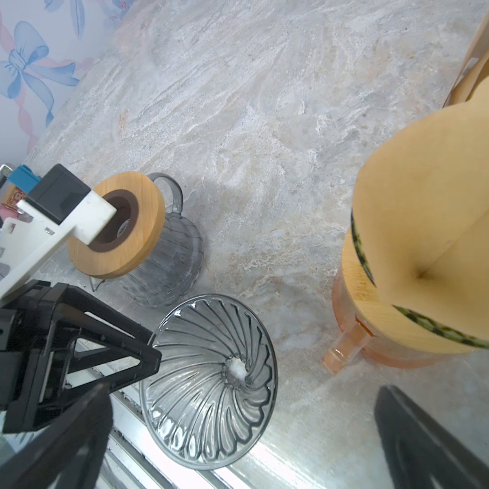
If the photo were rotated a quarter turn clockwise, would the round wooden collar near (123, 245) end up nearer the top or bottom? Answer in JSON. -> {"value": "top"}
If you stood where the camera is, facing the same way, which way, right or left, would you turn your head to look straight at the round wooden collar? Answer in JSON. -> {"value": "left"}
